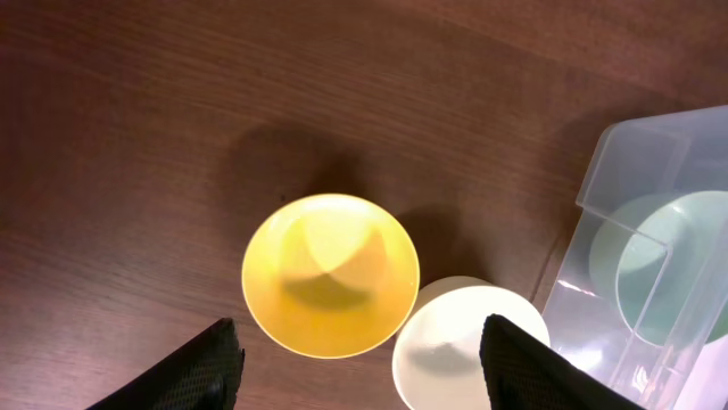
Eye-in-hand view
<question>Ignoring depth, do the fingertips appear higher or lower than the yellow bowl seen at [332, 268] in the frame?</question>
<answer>In the frame, the fingertips appear lower than the yellow bowl seen at [332, 268].</answer>
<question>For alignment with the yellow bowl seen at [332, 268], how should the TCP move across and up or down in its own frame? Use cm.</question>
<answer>Move 2.6 centimeters left and 10.3 centimeters down.</answer>
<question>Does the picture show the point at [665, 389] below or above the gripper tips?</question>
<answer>In the picture, the point at [665, 389] is below the gripper tips.</answer>
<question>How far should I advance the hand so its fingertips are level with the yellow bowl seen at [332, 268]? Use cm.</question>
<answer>Estimated 17.4 centimeters.</answer>
